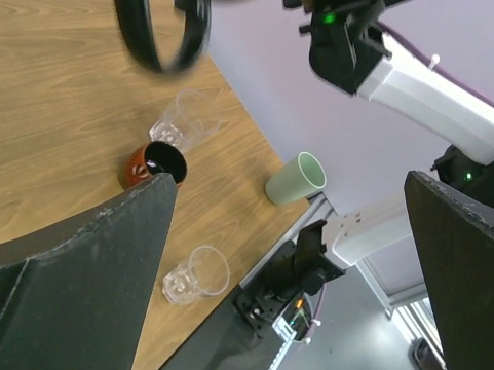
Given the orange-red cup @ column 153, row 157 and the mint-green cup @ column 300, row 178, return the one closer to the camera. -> orange-red cup
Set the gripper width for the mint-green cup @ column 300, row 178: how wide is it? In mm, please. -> 73
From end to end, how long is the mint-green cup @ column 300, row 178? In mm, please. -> 122
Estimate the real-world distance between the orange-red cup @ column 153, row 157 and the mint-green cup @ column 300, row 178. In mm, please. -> 276
